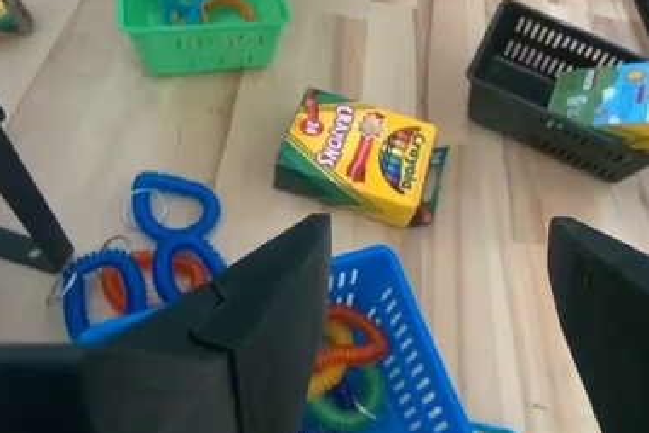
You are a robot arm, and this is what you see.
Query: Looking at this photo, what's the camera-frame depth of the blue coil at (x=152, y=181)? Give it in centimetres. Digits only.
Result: 34.4
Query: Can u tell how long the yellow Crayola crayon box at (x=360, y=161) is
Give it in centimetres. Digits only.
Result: 11.0
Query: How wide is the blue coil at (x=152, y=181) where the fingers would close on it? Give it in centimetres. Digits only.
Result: 5.1
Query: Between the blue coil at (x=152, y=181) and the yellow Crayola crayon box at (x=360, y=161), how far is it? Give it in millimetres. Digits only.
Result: 131
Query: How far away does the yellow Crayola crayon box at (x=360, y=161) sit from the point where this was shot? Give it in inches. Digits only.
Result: 14.4
